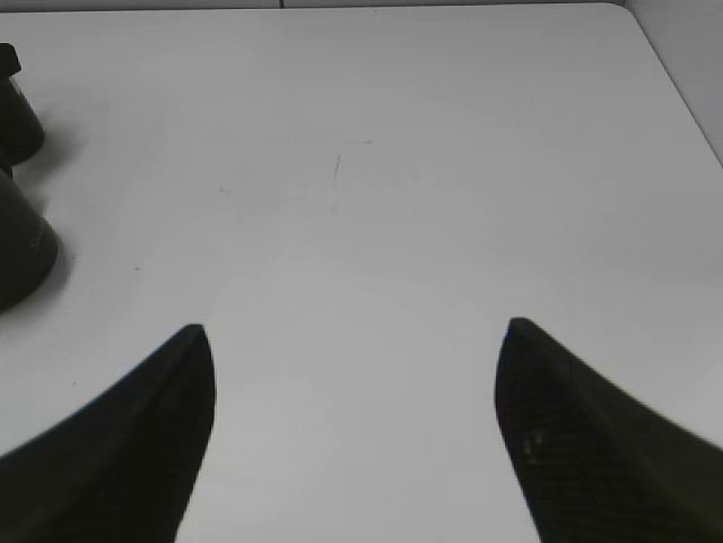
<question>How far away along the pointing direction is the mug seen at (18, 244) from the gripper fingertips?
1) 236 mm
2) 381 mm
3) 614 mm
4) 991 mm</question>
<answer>1) 236 mm</answer>
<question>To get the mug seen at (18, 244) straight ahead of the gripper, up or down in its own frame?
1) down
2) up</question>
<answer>1) down</answer>
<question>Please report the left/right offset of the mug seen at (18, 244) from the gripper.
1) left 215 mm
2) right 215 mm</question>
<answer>1) left 215 mm</answer>
